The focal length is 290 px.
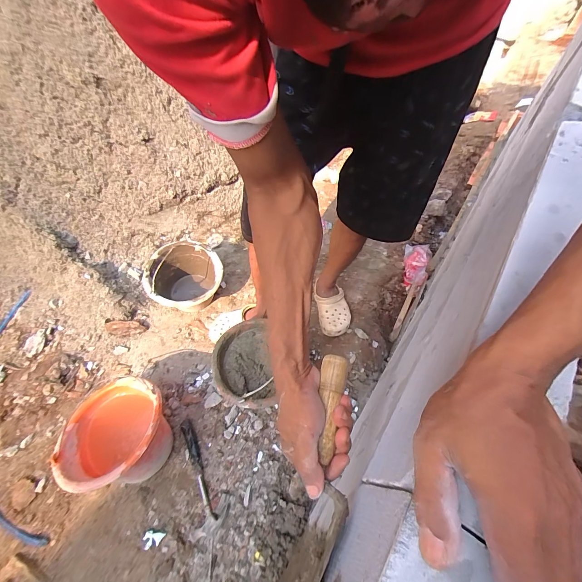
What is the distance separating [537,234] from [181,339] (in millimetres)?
946

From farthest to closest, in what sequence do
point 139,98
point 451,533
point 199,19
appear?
point 139,98 > point 199,19 > point 451,533

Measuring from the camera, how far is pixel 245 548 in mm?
622

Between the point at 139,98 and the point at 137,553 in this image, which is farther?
the point at 139,98

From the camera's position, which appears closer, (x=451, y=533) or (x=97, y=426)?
(x=451, y=533)

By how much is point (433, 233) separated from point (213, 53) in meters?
1.375

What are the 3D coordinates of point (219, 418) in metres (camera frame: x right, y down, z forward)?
(-0.204, 0.362, 0.813)

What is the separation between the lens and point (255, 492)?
2.272ft

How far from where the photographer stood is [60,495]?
2.378 ft

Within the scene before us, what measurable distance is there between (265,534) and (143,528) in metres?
0.278

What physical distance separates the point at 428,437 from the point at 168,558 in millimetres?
726

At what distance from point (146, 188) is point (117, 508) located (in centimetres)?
100.0

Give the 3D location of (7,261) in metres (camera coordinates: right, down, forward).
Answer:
(-1.032, -0.107, 1.046)

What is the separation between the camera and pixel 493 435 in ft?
0.573

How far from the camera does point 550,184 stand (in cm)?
36.6

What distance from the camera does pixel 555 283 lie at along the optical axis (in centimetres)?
18.1

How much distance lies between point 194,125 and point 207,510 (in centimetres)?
126.5

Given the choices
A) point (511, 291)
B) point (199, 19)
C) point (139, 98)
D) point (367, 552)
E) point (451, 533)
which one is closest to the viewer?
point (451, 533)

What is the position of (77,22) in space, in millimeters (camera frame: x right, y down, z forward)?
(-667, -842, 898)

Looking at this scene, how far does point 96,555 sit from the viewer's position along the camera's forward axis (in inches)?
24.44

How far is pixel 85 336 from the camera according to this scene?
97.5 centimetres

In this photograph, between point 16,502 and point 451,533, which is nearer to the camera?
point 451,533

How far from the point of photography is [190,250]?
1029mm
